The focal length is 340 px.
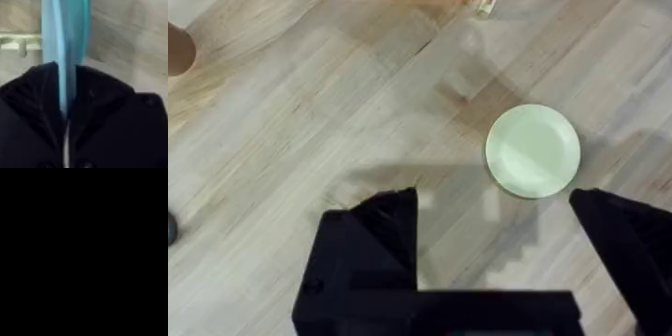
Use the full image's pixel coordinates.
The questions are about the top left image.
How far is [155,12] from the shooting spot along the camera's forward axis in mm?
383

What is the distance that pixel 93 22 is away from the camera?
0.374 meters

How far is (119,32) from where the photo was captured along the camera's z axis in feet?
1.256

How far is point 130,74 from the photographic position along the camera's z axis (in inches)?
15.76

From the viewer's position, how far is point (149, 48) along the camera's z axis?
1.295 feet

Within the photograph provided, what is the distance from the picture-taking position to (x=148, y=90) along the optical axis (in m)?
0.410

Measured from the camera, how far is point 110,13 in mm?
374

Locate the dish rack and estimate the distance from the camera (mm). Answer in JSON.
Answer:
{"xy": [1, 13], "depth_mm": 353}

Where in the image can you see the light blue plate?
(57, 41)
